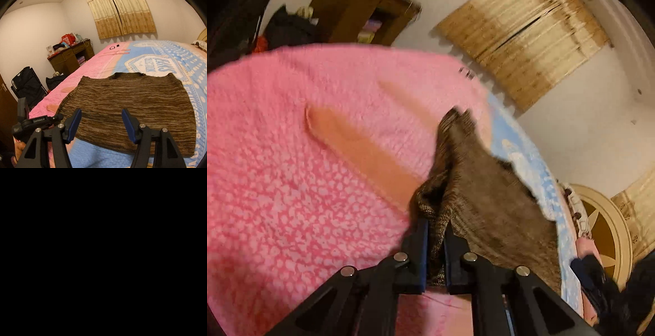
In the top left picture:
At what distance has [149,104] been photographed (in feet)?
0.581

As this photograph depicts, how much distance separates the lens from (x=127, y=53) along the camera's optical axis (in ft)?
1.996

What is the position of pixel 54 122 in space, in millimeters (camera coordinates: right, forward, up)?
(-145, 189, -112)

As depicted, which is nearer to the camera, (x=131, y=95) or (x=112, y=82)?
(x=131, y=95)

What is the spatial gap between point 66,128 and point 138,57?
0.528 meters

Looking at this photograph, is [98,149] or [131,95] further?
[131,95]

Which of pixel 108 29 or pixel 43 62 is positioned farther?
pixel 108 29

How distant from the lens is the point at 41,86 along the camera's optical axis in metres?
1.280

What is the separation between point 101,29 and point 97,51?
2.383 feet

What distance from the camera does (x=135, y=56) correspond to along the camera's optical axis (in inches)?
19.53

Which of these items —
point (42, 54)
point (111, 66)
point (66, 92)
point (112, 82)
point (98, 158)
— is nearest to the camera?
point (98, 158)

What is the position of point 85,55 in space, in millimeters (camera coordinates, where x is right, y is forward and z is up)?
(-492, 2139, 792)

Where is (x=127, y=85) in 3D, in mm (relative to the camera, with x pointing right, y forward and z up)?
(79, 266, -5)

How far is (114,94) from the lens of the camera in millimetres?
250

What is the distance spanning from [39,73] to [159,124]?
6.633 feet

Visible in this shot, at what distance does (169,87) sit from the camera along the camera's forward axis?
7.63 inches

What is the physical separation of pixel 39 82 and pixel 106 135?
5.521ft

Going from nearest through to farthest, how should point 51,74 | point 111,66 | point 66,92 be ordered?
point 66,92, point 111,66, point 51,74

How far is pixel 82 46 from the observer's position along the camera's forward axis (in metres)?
1.908

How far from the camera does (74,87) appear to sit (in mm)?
373

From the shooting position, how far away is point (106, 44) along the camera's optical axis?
2124 mm

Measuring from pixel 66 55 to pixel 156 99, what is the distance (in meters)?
1.707

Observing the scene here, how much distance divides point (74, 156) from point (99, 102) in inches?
6.76
